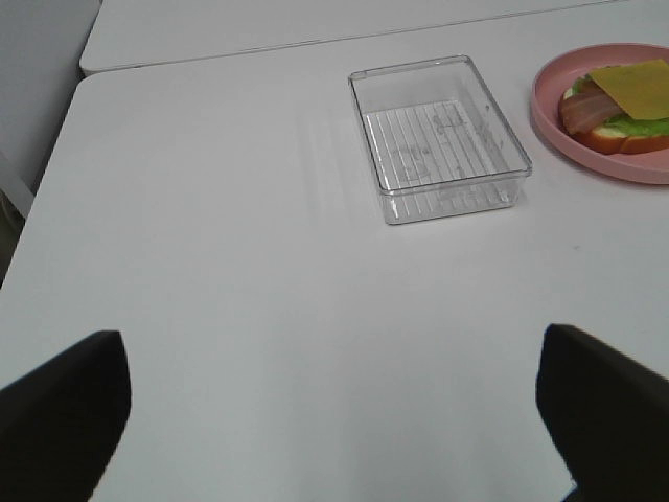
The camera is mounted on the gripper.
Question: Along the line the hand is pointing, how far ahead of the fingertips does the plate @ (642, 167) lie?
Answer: 34.7 centimetres.

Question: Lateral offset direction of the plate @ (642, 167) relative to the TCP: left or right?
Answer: Right.

